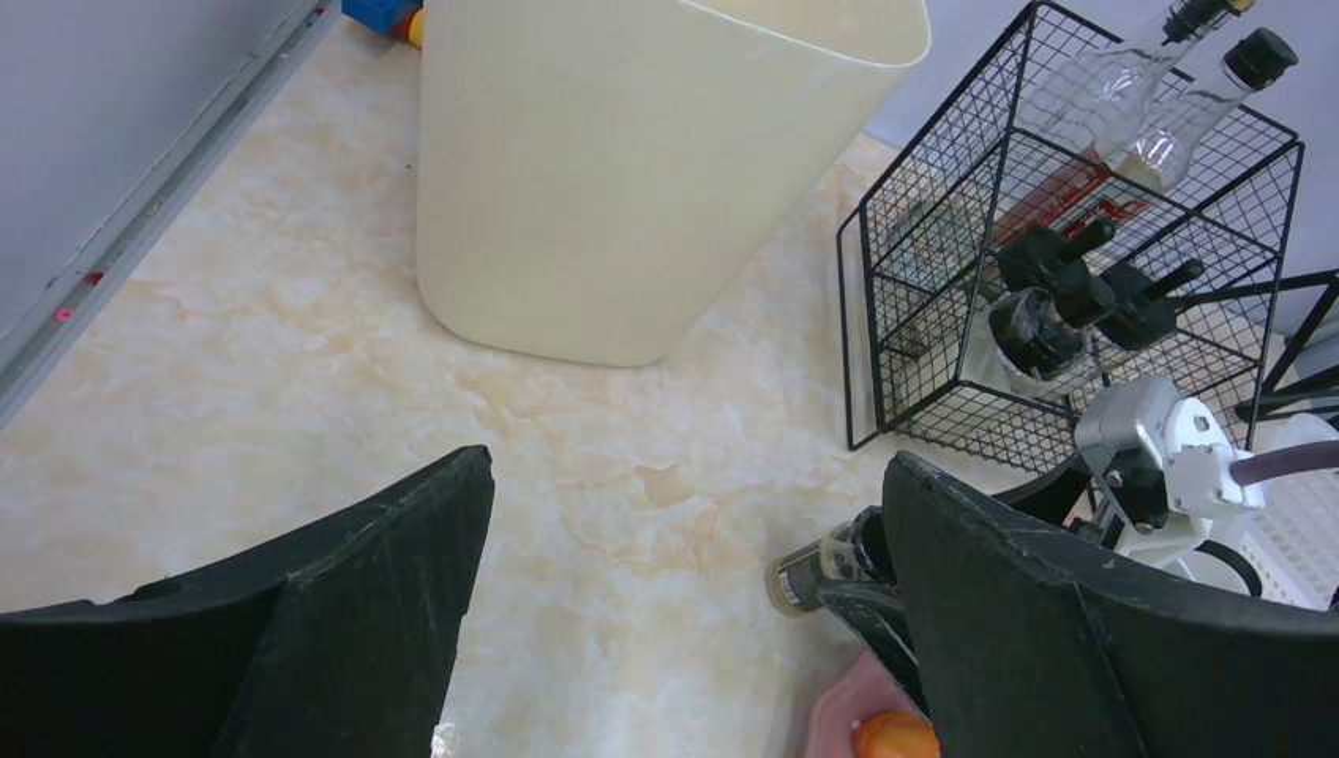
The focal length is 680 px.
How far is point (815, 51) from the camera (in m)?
0.238
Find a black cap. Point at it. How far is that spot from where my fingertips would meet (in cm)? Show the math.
Where the fingertips would meet: at (680, 468), depth ≈ 14.9 cm
Black cap: at (1262, 56), depth ≈ 40.0 cm
Forward = object depth - fingertip depth = 40.0 - 14.9 = 25.1 cm
Right of the fingertips ≈ 34.4 cm
Down from the fingertips ≈ -21.1 cm
Total distance = √(forward² + right² + down²) = √(25.1² + 34.4² + (-21.1)²) = 47.5 cm
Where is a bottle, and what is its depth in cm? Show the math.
Pixel: (1085, 109)
Edges: (1058, 67), (1137, 134)
Apparent size = √((1137 - 1058)² + (134 - 67)²) = 104 px
Real size ≈ 6.7 cm
Depth = focal length · real size / apparent size = 680 · 6.7 / 104 = 43.8 cm
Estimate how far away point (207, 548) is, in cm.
32.7
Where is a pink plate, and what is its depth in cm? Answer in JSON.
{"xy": [867, 694], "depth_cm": 40.4}
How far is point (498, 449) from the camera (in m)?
0.405
